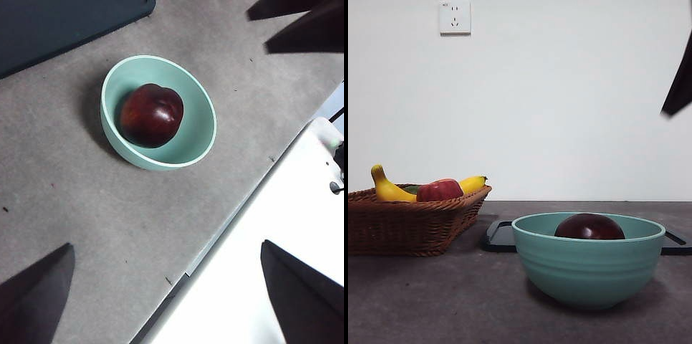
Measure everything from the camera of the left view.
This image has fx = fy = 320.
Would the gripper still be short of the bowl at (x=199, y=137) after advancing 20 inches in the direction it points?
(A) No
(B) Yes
(A) No
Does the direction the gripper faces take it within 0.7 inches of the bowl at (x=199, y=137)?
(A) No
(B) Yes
(A) No
